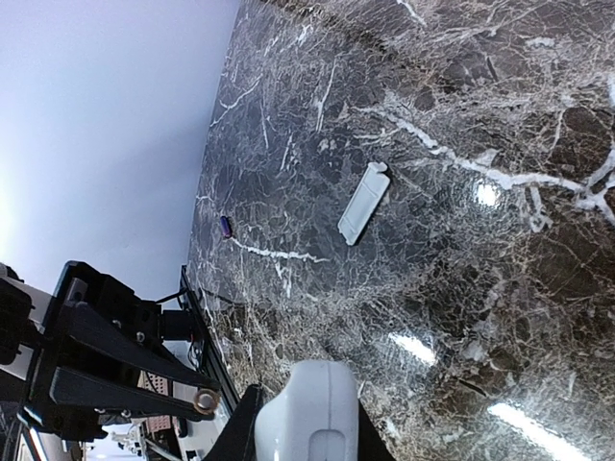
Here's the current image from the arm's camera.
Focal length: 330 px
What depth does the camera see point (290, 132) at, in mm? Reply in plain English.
The z-distance from the camera to point (290, 132) is 333 millimeters.
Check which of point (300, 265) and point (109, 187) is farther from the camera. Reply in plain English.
Of point (300, 265) and point (109, 187), the one with the larger depth is point (109, 187).
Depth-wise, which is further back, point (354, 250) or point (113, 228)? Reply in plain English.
Of the pair point (354, 250) and point (113, 228), the one farther out is point (113, 228).
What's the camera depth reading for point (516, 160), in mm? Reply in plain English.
The estimated depth of point (516, 160) from the camera is 129 millimeters.
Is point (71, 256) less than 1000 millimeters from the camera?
yes
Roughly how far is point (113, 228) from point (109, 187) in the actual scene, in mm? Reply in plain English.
Between point (113, 228) and point (109, 187), the distance is 95 millimeters.
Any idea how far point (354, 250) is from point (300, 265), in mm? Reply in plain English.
The distance of point (354, 250) from point (300, 265) is about 75 millimeters.
